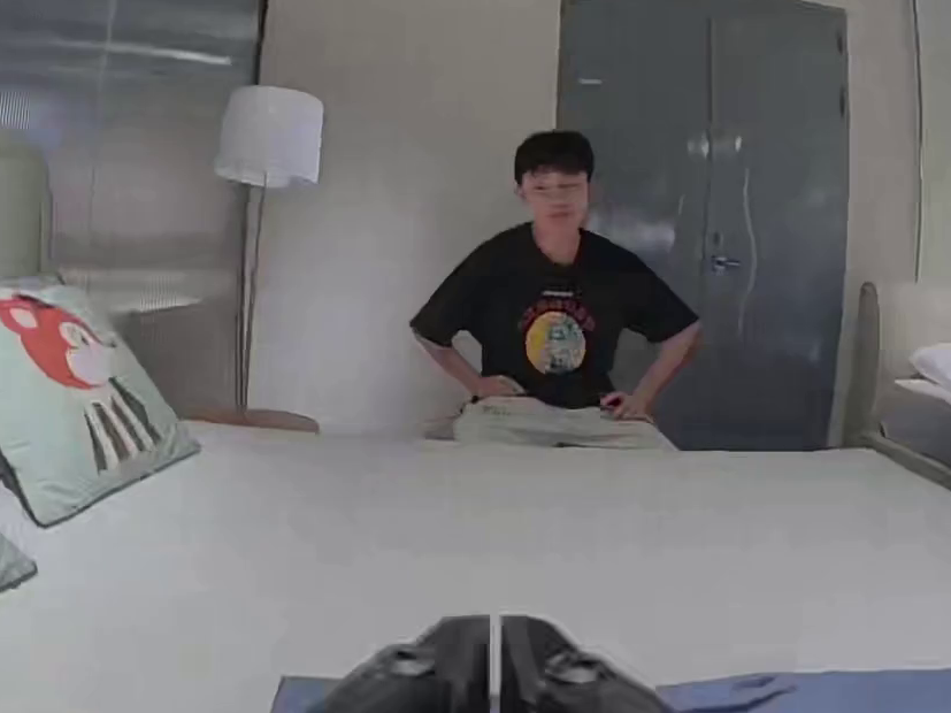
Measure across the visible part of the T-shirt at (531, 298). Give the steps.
Real size ≈ 48.9 cm
Endpoints: (479, 246), (611, 378)
Apparent size = √((611 - 479)² + (378 - 246)²) = 187 px
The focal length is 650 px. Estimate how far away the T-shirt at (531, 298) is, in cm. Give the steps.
Depth = focal length × real size / apparent size = 650 × 48.9 / 187 = 170.0 cm
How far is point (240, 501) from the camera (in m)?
0.89
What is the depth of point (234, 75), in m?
2.49
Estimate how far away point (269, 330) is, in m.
2.76
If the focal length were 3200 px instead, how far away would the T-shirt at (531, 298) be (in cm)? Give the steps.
Depth = focal length × real size / apparent size = 3200 × 48.9 / 187 = 836.8 cm
